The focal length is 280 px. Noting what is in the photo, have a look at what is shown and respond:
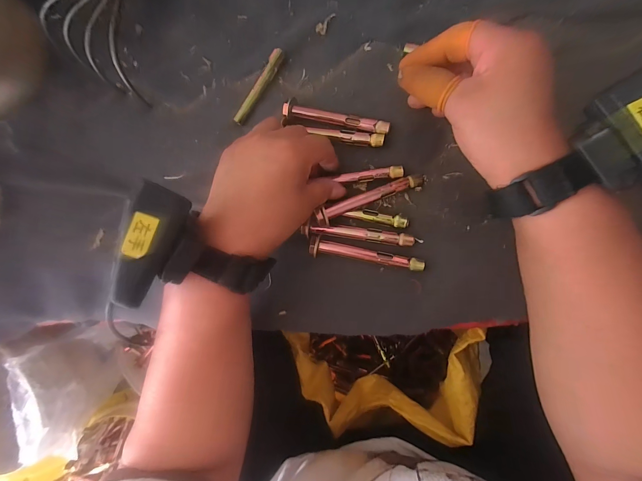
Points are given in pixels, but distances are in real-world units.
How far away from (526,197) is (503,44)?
93mm

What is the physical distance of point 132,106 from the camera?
1.084ft

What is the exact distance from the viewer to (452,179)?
26.1 centimetres

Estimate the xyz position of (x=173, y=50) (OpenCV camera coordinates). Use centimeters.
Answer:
(-16.6, -21.4, 31.9)

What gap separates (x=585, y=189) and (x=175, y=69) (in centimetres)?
38.7

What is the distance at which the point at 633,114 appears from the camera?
146mm

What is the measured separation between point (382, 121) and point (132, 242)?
22.4cm

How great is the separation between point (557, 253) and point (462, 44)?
14.9 centimetres

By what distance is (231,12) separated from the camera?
30.9 centimetres

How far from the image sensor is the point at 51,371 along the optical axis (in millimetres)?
467

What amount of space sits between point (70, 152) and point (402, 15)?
1.269 feet

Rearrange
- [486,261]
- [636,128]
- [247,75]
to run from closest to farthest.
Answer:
1. [636,128]
2. [486,261]
3. [247,75]

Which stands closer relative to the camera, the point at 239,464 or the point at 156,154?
the point at 239,464

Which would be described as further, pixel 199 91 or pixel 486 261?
pixel 199 91

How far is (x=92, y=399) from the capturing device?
513 mm

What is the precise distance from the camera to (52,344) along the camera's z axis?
46.6 centimetres

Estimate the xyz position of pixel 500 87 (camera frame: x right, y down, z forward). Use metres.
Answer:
(0.108, -0.092, 0.170)

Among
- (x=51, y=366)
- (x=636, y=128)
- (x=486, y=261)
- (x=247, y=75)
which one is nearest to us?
(x=636, y=128)

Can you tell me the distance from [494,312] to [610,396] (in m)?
0.090

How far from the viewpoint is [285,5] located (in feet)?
0.977

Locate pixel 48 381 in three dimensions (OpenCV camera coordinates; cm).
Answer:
(-44.5, 23.0, 46.4)

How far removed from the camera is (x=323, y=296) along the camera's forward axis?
0.276m

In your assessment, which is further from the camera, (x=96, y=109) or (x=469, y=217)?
(x=96, y=109)
